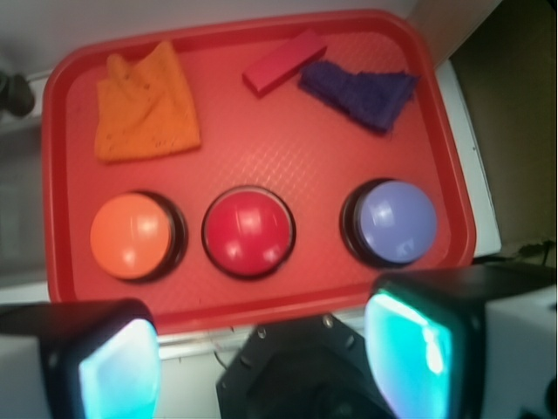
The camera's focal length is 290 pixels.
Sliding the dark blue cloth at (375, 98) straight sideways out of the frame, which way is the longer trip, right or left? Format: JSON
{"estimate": "left"}
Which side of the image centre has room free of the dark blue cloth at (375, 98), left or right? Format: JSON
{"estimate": "left"}
